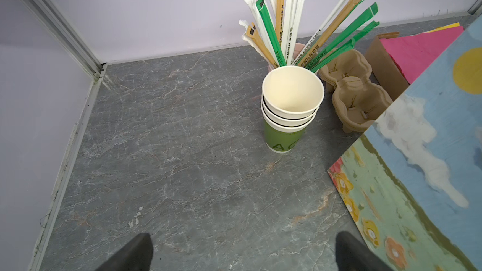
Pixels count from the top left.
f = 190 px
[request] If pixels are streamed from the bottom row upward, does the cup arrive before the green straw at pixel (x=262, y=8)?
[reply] Yes.
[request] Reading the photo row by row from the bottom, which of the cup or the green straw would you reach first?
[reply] The cup.
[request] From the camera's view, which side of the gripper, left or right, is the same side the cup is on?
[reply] Right.
